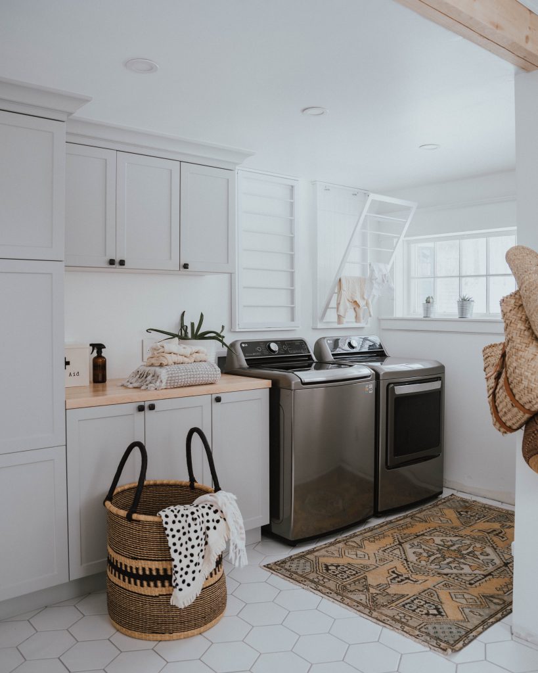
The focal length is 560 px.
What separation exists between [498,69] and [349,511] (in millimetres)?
2422

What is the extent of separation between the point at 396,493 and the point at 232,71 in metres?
2.65

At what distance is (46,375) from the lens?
2.39 metres

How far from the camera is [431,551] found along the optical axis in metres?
3.05

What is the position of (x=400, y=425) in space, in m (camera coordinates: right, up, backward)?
(0.85, -0.58, -3.65)

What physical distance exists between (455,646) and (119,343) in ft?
7.44

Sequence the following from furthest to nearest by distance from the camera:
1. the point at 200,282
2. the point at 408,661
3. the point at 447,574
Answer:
the point at 200,282, the point at 447,574, the point at 408,661

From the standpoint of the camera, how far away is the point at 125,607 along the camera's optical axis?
7.45 feet

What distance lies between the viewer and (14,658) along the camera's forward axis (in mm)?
2090

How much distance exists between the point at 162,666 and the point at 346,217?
344cm

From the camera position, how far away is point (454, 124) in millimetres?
3037

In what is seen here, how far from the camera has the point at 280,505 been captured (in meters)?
3.15

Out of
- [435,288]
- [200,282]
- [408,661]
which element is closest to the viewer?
[408,661]

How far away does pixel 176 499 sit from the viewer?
266 cm

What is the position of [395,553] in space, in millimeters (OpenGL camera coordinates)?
(681, -1169, -3041)

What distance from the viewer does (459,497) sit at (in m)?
4.00

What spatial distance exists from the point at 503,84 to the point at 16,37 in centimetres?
204

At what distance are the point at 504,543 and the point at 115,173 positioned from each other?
291cm

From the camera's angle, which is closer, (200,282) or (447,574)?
(447,574)

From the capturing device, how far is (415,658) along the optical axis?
2.11 m

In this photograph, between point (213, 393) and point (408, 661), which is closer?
point (408, 661)

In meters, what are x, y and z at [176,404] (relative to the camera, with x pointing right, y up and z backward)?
(-0.46, -0.34, -2.79)

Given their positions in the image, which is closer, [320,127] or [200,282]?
[320,127]
